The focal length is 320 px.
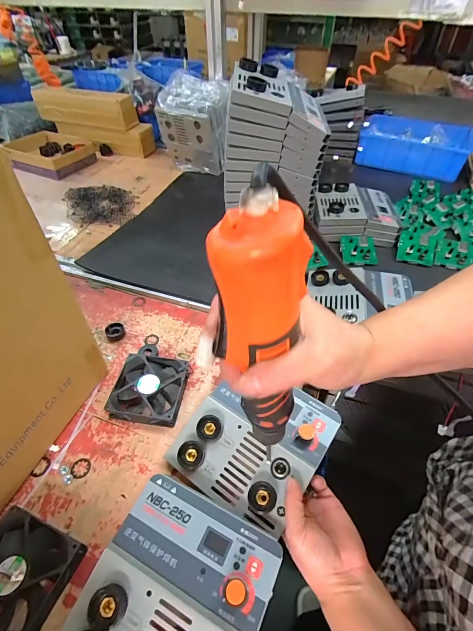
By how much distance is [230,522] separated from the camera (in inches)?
12.81

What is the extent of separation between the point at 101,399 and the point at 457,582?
1.387 feet

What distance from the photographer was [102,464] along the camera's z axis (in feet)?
1.31

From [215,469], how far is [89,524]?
148mm

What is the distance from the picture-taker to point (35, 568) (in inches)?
12.39

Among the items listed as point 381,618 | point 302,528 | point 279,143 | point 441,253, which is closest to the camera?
point 381,618

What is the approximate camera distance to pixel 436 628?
264 millimetres

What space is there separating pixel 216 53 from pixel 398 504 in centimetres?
134.3

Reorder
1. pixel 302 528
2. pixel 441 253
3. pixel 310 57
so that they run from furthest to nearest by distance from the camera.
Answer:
1. pixel 310 57
2. pixel 441 253
3. pixel 302 528

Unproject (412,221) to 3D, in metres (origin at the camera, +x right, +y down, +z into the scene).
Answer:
(0.395, -0.209, 0.726)

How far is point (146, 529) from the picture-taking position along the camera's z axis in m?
0.32

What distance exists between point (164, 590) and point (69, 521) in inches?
5.49

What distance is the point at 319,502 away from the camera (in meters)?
0.36

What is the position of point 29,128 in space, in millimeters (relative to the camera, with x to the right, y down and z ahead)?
(-761, -689, 1194)

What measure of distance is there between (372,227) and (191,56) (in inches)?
84.89

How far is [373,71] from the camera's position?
4.084 feet

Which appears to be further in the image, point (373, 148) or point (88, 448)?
point (373, 148)

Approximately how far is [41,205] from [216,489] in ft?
2.83

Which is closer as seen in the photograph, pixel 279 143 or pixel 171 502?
pixel 171 502

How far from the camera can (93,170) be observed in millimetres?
1030

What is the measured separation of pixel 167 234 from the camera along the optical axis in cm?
74.0

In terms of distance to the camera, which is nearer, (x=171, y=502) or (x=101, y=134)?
(x=171, y=502)

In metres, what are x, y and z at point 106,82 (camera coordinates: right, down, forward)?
(-0.734, -1.317, 1.836)
